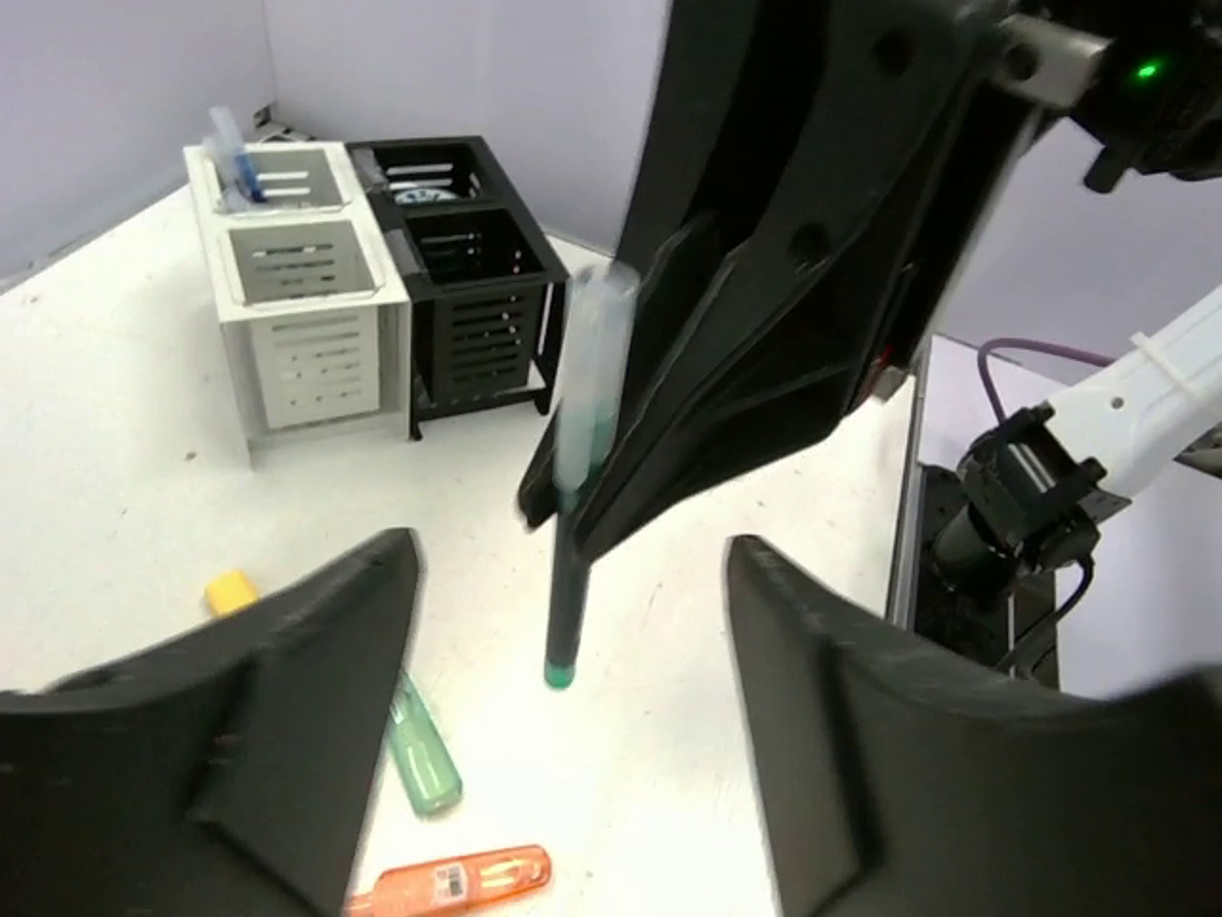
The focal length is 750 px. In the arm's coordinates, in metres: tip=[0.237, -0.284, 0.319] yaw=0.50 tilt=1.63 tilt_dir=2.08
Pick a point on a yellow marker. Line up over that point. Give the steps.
Yellow marker: pixel (231, 591)
Where the gripper would land: (477, 906)
Error right in the image: about -0.160 m
Error up in the image: about 0.150 m
Image right, in the arm's axes = (cos(yaw), sin(yaw)) = (cos(0.50), sin(0.50)) = (0.878, 0.479)
Image up, in the arm's axes = (-sin(yaw), cos(yaw)) = (-0.479, 0.878)
Move = error right * image right + error up * image up = -0.160 * (0.878, 0.479) + 0.150 * (-0.479, 0.878) = (-0.212, 0.055) m
Goal = tip + move = (0.237, -0.284) + (-0.212, 0.055) = (0.025, -0.229) m
Length of the move = sqrt((-0.212)^2 + 0.055^2) = 0.219 m
Already lined up (within 0.02 m)? 0.219 >= 0.02, so no
